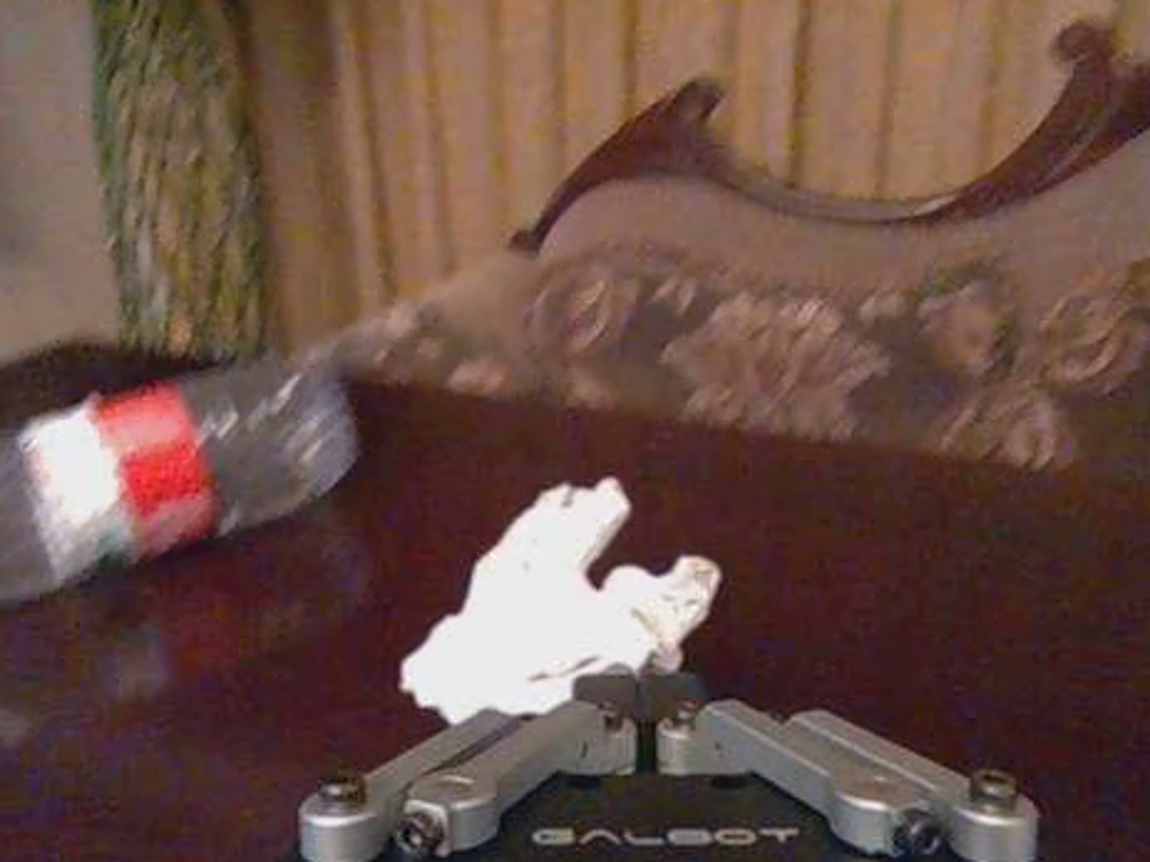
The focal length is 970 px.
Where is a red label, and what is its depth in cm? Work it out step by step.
Location: (167, 490)
Opposite edges: (123, 479), (201, 453)
Size in pixels = √((201 − 123)² + (479 − 453)²) = 82 px
Real size ≈ 2.9 cm
Depth = focal length × real size / size in pixels = 970 × 2.9 / 82 = 34.3 cm
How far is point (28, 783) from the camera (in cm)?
28.1
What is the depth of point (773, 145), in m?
2.073
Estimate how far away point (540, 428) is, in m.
0.501
